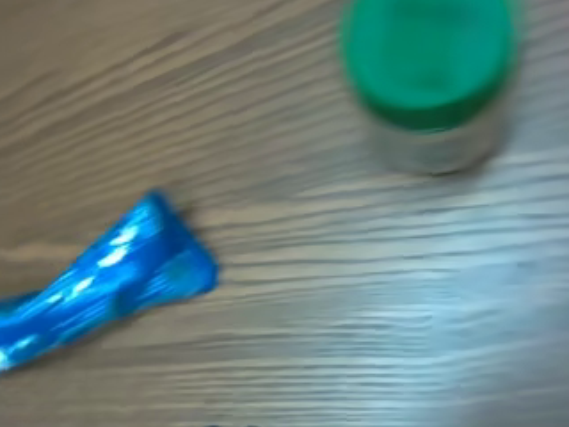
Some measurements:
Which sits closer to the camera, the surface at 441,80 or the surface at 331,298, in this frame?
Looks like the surface at 441,80.
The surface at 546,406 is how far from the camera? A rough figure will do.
Close to 26 cm.
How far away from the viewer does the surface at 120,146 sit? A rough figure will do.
Maybe 36 cm.
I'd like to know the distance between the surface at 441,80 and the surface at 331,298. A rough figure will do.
About 12 cm.
